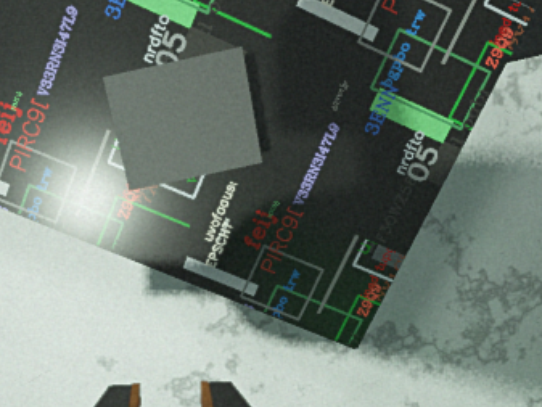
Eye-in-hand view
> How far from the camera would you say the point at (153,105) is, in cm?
It's roughly 12.8 cm from the lens.
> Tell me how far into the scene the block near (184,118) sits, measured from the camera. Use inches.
5.2 in or so.
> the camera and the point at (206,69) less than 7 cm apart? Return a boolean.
false
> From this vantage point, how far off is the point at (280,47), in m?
0.174 m, roughly.
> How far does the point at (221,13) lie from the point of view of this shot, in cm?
Looks like 16.7 cm.
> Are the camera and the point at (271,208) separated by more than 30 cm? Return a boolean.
false
